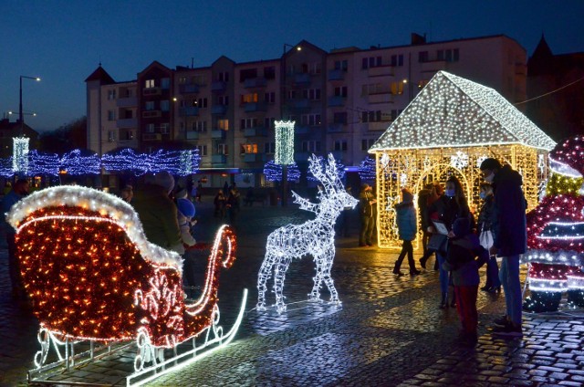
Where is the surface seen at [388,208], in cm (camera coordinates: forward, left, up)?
(1847, -252, -39)

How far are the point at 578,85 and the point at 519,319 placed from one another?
5344cm

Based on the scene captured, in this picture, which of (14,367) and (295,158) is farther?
(295,158)

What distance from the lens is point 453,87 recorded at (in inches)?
696

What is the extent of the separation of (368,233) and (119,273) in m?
14.2

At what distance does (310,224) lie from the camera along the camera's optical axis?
991 cm

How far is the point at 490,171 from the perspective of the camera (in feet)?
28.3

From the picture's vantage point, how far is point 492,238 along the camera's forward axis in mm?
9242

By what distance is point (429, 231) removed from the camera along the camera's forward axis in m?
10.7

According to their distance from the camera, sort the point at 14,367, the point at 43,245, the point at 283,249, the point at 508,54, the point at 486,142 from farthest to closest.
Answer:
the point at 508,54, the point at 486,142, the point at 283,249, the point at 14,367, the point at 43,245

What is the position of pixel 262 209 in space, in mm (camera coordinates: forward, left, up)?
(41719, 1755, -945)

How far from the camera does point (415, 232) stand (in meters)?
13.8

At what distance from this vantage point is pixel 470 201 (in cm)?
1812

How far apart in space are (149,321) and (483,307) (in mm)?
5479

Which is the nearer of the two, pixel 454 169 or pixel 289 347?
pixel 289 347

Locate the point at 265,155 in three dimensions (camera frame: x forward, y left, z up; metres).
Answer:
(69.75, 2.57, 3.75)

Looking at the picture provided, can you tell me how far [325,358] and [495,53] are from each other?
52.1m

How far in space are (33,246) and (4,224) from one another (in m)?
28.0

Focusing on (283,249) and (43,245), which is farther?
(283,249)

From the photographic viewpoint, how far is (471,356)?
6.90m

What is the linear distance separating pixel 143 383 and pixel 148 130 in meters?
75.3

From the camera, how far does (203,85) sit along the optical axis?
73875 millimetres

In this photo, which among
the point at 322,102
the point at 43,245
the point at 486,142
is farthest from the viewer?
the point at 322,102
